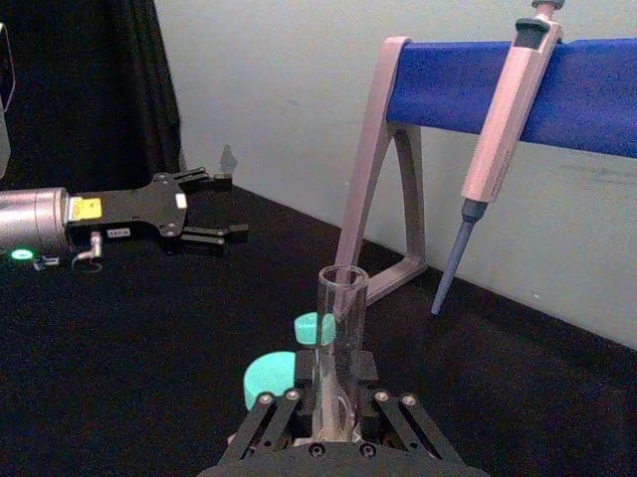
1. From this vantage point, how far off is the point at (290, 243)?
Its depth is about 58.2 cm.
2. depth of the point at (107, 29)
Roughly 81.6 cm from the viewpoint.
3. how about the point at (529, 57), is it farther than 10 cm from the camera
Yep.
4. Let me know whether the point at (458, 28) is farther from the camera than 98 cm.
Nope.
5. the depth at the point at (414, 80)?
About 33.6 cm from the camera.
6. Which one is more distant from the lens: the point at (280, 360) or the point at (442, 79)?
The farther one is the point at (442, 79).
7. What's the length of the vector from the point at (280, 360) to the point at (107, 29)?
About 90.3 cm.
